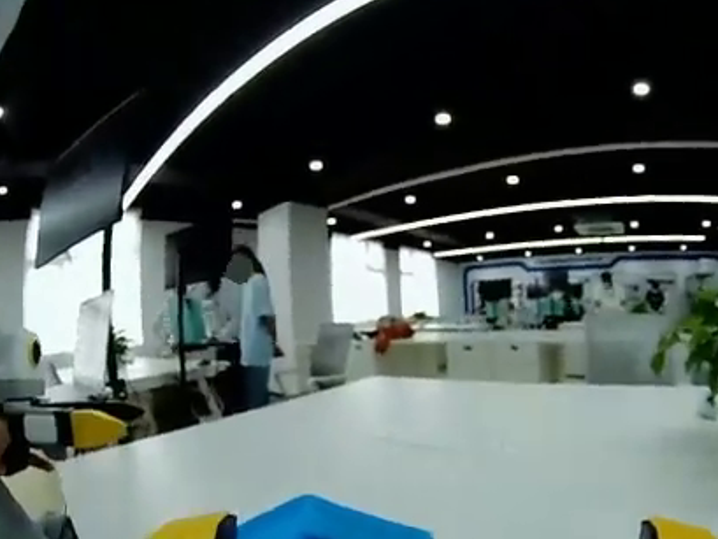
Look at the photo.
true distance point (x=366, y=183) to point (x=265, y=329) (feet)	8
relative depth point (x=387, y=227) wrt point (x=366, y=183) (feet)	3
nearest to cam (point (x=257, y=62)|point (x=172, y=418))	point (x=257, y=62)
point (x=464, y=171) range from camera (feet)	12
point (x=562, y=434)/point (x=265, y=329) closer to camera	point (x=562, y=434)
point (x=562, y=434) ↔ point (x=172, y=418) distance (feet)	8
